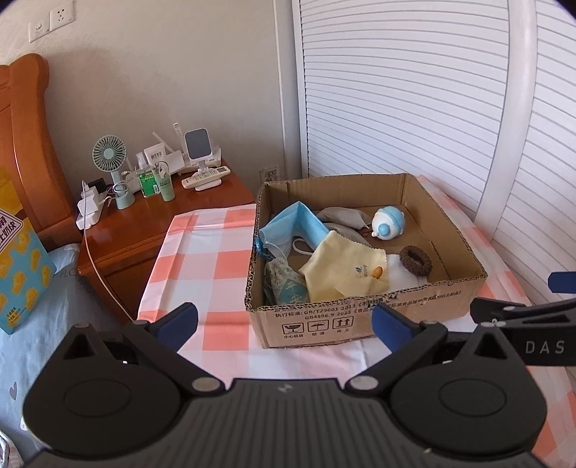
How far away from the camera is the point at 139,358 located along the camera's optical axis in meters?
0.074

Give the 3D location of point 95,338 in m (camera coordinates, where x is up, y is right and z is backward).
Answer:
(-0.033, -0.066, -0.071)

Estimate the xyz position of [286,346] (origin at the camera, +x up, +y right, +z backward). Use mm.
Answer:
(-113, 0, -277)

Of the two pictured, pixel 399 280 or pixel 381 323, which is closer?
pixel 381 323

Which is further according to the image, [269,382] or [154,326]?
[154,326]

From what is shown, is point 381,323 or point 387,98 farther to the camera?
point 387,98

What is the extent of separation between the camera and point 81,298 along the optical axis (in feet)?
1.616

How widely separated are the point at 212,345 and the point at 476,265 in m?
0.317

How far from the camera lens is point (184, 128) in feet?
2.723

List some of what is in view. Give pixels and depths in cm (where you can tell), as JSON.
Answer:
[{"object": "patterned sachet", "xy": [288, 288], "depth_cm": 29.9}, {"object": "wooden nightstand", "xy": [144, 223], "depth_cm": 59.7}, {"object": "blue face mask", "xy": [295, 230], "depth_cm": 37.2}, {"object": "cardboard box", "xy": [364, 322], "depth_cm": 25.4}, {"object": "brown hair tie", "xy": [416, 260]}, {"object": "yellow cloth", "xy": [346, 270], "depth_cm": 31.6}]

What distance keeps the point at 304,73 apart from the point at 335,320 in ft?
2.932

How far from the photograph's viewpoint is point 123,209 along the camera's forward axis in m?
0.660

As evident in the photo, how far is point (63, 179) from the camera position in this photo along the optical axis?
22.94 inches

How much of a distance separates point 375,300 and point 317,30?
0.839m

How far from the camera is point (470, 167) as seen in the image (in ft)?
1.419

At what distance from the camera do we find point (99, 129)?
0.674 m

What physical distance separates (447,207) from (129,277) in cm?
72.8

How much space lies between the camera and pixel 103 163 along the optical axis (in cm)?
59.2
